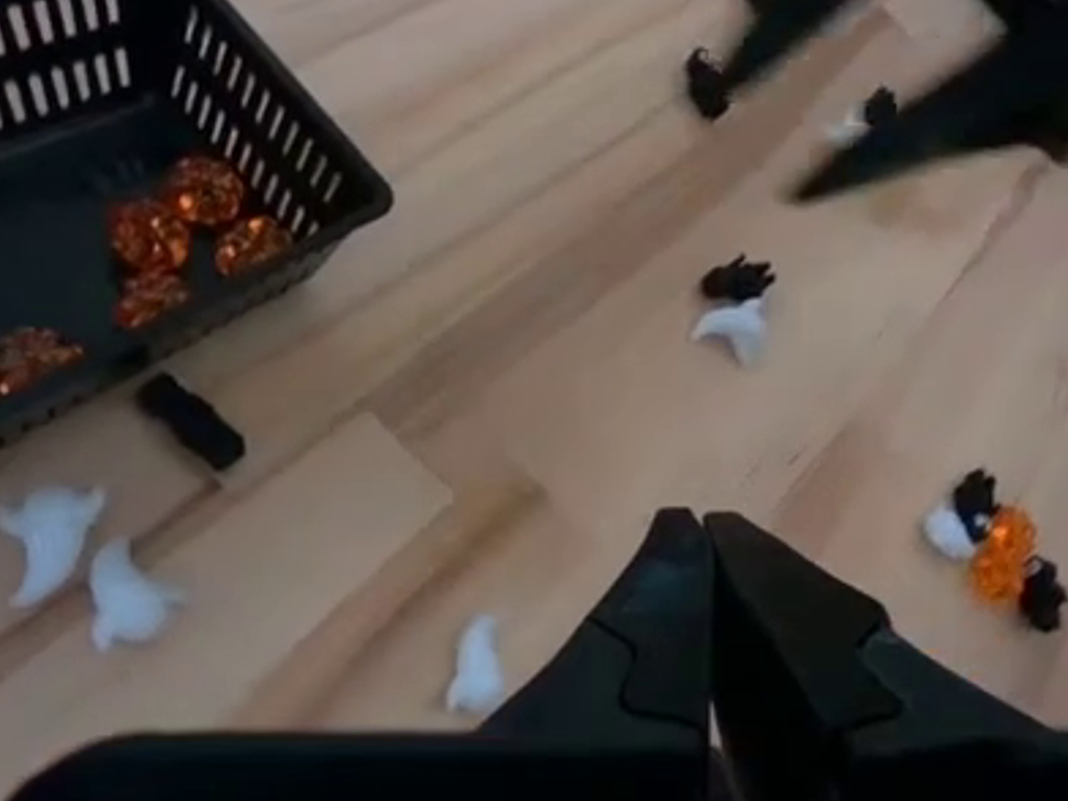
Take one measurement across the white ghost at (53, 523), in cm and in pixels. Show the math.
Real size: about 2.5 cm
Opposite edges: (47, 490), (64, 581)
Apparent size = sqrt((64 - 47)^2 + (581 - 490)^2) = 93 px
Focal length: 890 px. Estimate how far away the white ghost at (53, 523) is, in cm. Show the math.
Distance from the camera = focal length * real size / apparent size = 890 * 2.5 / 93 = 23.9 cm
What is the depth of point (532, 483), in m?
0.31
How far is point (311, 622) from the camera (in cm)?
25.9
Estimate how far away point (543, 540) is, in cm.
30.1
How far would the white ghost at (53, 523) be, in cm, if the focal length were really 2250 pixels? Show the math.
Distance from the camera = focal length * real size / apparent size = 2250 * 2.5 / 93 = 60.5 cm
